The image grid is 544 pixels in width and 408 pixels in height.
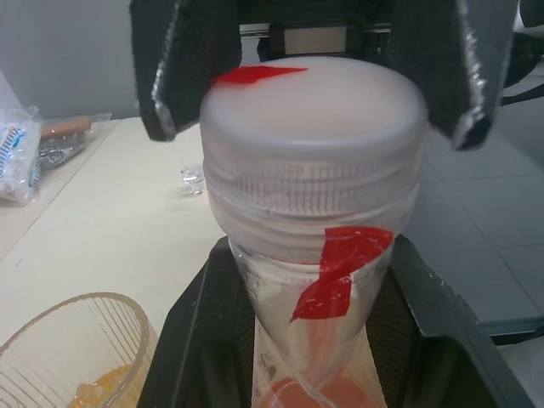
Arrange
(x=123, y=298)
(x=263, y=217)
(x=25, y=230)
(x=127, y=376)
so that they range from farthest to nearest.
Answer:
(x=25, y=230) → (x=123, y=298) → (x=127, y=376) → (x=263, y=217)

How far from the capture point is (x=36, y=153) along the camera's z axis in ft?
1.478

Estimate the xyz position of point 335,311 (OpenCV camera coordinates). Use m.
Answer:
(0.012, 0.019, 0.061)

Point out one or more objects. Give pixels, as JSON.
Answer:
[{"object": "glass", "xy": [73, 353]}, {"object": "cap", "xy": [315, 120]}]

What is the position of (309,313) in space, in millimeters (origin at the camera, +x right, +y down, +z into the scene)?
(7, 20, 60)

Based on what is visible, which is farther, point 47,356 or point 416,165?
point 47,356

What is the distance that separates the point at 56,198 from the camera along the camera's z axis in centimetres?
43.4

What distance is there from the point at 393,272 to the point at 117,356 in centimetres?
17.2

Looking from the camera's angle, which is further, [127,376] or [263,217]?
[127,376]

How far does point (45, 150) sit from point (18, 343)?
0.433m

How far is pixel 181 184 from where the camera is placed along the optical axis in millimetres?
427

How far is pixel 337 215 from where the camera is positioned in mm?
51

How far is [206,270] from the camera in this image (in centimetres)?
6.6

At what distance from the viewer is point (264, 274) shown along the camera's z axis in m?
0.060

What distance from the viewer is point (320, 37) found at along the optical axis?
10.2 cm

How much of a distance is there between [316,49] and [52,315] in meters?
0.167

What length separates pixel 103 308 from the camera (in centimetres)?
16.8
